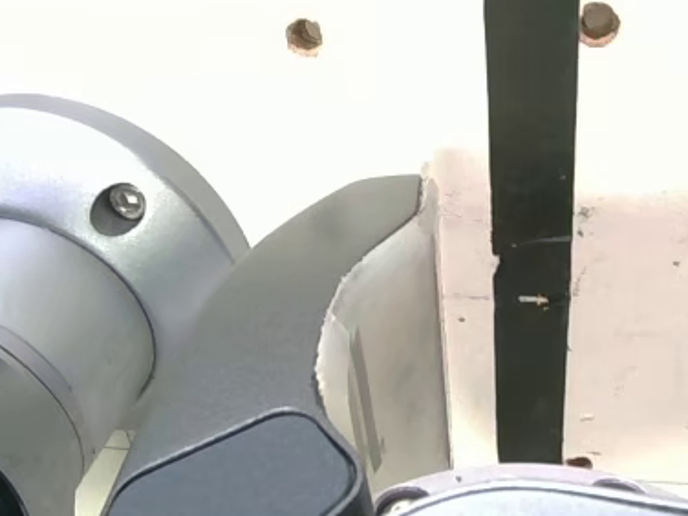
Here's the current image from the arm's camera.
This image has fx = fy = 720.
Input: How far apart are point (271, 269) and the strip at (533, 220) in real space, point to point? Use a full sentence.
Output: Going straight from point (271, 269) to the strip at (533, 220) covers 9.6 centimeters.
Input: Which lies at the greater depth: point (61, 370) or point (597, 363)? Use a full sentence.
Output: Seen from the camera, of point (61, 370) and point (597, 363) the further one is point (597, 363).
Input: Taking depth into account, what's the distance between point (61, 370) and point (496, 209)? Use a full sentence.
Output: The vector from point (61, 370) to point (496, 209) has a length of 10.5 centimeters.
Input: Which is further off, point (271, 269) or point (496, 209)? Use a full sentence.
Output: Comparing point (271, 269) with point (496, 209), the object at greater depth is point (496, 209).
Input: How far from point (37, 330) is point (187, 407)? Use a full sentence.
Output: Going straight from point (187, 407) to point (37, 330) covers 9.4 centimeters.
Input: Camera-to-strip at (533, 220) range? Use a full sentence.
Output: The scene depth at the strip at (533, 220) is 17.2 centimeters.
